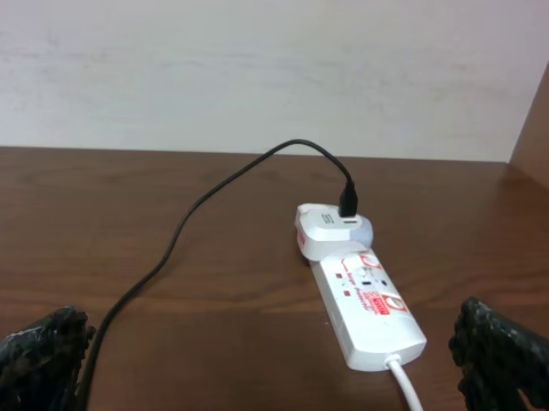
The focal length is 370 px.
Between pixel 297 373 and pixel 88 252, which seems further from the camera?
pixel 88 252

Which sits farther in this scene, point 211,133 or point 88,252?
point 211,133

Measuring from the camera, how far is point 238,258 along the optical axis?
390 mm

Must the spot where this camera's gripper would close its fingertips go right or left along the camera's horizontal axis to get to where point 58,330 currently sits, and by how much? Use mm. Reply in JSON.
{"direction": "left", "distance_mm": 45}

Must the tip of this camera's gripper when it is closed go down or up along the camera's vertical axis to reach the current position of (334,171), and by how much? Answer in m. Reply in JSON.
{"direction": "up", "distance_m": 0.089}

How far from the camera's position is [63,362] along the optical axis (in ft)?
0.264

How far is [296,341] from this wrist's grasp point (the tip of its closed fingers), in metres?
0.224

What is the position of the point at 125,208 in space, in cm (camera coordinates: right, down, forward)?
(-18.6, 0.3, 45.4)

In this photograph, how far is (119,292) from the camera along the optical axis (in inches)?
13.08

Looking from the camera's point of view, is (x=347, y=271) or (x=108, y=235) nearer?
(x=347, y=271)

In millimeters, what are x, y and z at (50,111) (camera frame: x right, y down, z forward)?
(-339, -143, 546)

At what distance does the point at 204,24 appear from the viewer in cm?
52.1

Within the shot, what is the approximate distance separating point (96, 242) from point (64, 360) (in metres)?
0.342

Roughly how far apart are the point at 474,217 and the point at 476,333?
0.483 m

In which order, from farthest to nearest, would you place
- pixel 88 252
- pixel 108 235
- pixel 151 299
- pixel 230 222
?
pixel 230 222
pixel 108 235
pixel 88 252
pixel 151 299

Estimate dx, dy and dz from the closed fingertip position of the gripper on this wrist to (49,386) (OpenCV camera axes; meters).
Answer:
(-0.044, 0.004, -0.019)

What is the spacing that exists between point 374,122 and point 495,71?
0.692 ft

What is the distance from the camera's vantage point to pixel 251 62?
0.555 metres

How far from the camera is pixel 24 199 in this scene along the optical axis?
1.484 feet

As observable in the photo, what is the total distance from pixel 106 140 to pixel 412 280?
1.604 feet

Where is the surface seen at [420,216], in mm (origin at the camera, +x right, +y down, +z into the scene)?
(194, 14, 502)

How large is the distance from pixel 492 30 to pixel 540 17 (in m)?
0.075

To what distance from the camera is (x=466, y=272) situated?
0.409 m

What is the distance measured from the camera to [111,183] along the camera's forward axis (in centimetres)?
50.6

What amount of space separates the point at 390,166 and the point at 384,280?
13.38 inches

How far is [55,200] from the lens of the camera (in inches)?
17.96

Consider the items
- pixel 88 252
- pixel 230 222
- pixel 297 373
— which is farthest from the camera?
pixel 230 222
